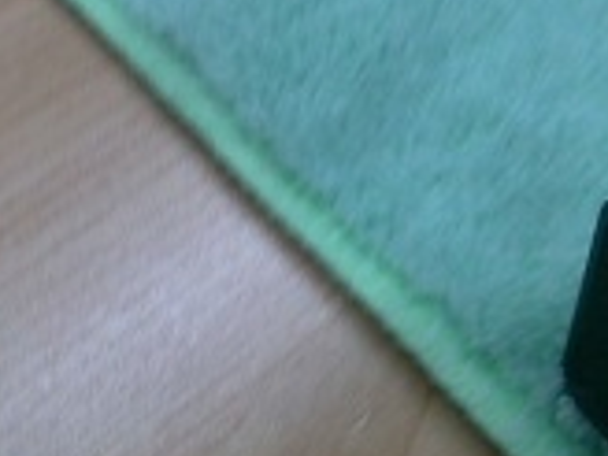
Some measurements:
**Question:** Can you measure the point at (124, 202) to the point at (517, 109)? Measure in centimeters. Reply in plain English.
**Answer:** Around 5.9 cm, point to point.

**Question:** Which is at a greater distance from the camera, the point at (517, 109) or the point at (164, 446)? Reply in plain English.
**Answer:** The point at (517, 109), it's more distant.

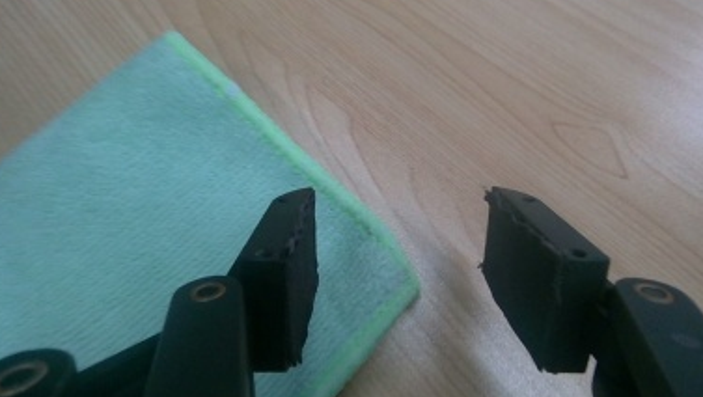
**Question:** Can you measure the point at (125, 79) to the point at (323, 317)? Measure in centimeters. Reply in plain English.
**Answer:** Around 12.4 cm, point to point.

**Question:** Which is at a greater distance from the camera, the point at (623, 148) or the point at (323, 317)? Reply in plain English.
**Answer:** The point at (623, 148), it's more distant.

